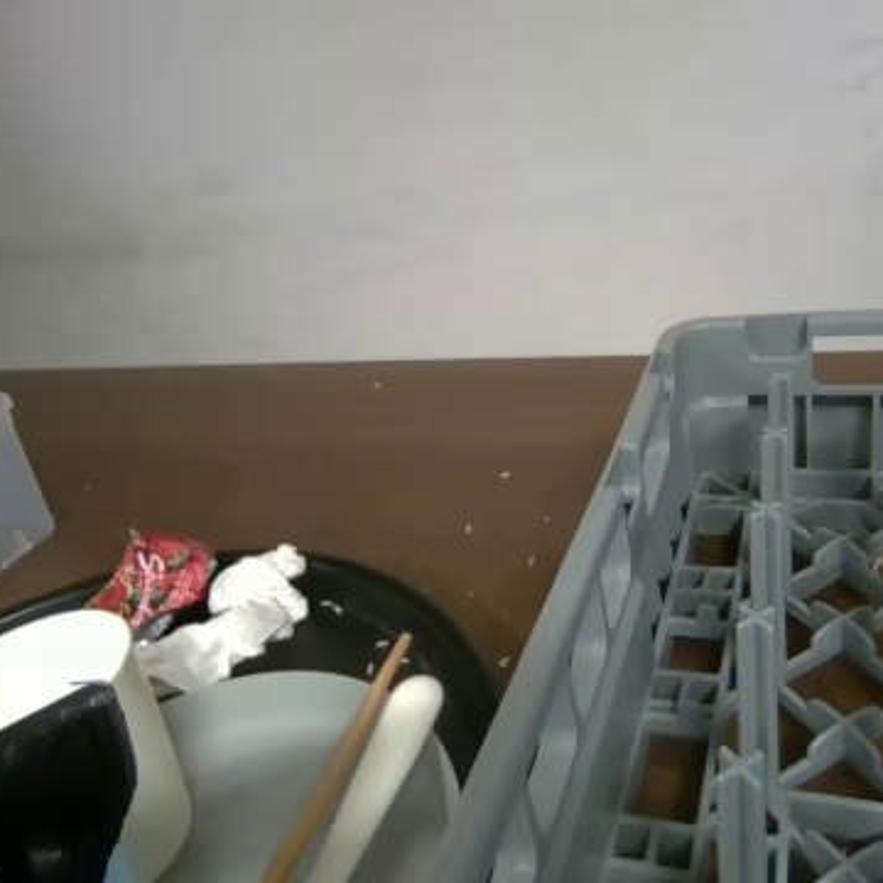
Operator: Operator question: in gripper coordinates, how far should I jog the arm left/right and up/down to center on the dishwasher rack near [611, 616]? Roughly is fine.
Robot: Move 3 centimetres to the right and 9 centimetres down.
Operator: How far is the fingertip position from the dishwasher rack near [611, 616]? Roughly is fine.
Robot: Distance is 18 centimetres.
